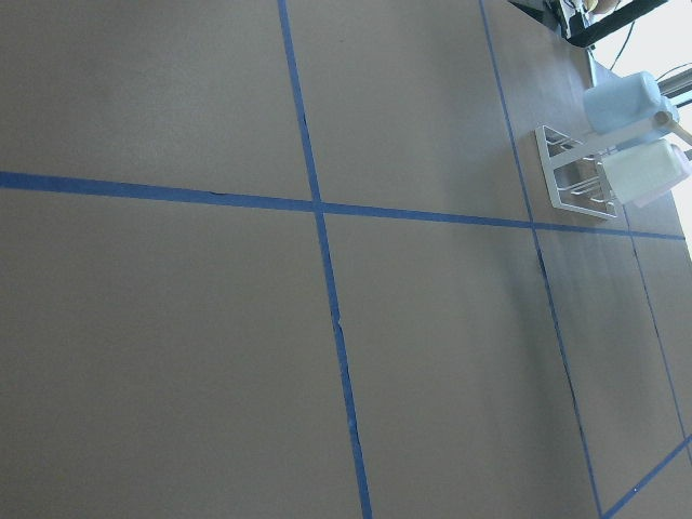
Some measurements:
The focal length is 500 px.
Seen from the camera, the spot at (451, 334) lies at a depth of 21in.
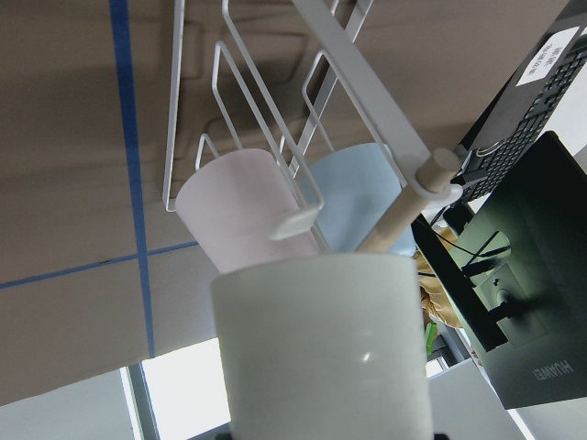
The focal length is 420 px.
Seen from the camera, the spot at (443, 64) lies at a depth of 16in.
